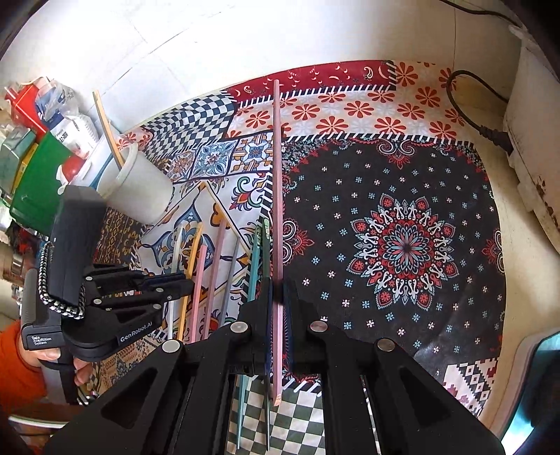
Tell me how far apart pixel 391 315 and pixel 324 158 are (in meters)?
0.17

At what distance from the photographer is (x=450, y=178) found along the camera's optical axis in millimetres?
164

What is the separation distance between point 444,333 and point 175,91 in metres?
0.51

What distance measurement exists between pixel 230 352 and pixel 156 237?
0.25 m

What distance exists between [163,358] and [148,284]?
151 mm

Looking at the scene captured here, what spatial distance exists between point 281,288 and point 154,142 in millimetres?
454

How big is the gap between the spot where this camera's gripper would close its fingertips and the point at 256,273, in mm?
71

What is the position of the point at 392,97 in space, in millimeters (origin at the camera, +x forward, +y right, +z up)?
(227, 167, 188)

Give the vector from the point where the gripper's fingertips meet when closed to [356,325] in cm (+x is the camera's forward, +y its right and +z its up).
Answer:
(2.4, 6.6, -3.9)

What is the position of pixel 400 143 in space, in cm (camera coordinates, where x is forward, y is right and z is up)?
(19.7, 14.3, 9.9)

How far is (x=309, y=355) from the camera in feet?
0.22

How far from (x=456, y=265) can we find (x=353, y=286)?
99 mm

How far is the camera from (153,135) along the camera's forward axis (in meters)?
0.42

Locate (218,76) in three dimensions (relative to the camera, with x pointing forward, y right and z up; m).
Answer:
(0.278, -0.089, 0.252)

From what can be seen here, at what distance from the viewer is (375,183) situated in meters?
0.19

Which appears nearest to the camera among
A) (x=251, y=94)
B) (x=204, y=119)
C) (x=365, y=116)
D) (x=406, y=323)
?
(x=406, y=323)

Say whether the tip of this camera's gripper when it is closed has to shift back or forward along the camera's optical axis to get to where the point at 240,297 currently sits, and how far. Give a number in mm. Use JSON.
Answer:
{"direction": "forward", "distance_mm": 68}

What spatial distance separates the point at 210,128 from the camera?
1.061 ft

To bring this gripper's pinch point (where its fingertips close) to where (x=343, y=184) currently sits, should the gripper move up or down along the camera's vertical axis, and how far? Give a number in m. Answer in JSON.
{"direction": "up", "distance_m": 0.084}

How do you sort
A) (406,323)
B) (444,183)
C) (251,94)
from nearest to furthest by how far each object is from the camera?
(406,323), (444,183), (251,94)

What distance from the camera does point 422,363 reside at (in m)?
0.12

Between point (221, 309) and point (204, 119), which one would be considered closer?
point (221, 309)

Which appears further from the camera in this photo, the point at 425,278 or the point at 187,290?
the point at 187,290

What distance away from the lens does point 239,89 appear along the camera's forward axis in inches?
11.11

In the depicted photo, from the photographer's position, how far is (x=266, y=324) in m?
0.08

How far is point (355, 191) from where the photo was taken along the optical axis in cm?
19.7

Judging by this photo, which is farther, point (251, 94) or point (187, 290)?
point (251, 94)
